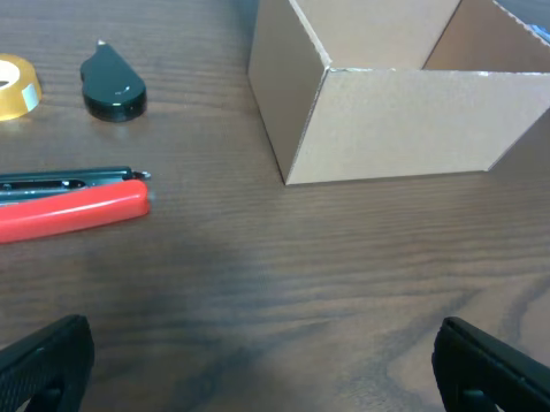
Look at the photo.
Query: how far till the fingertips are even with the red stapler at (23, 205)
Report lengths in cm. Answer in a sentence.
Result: The forward distance from the fingertips along the gripper's axis to the red stapler at (23, 205) is 11.4cm.
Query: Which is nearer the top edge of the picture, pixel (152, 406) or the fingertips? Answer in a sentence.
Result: The fingertips are nearer the top of the picture than pixel (152, 406).
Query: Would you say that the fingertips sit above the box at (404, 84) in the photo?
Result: No.
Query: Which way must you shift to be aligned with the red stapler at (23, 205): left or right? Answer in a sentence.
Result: Relative to the end effector, the red stapler at (23, 205) falls on the left.
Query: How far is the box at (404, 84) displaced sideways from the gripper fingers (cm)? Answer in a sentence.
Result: The side offset from the fingertips to the box at (404, 84) works out to 8.3cm to the right.
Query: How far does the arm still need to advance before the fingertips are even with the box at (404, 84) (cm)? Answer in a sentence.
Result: The axial distance from the jaws to the box at (404, 84) is 15.2cm.
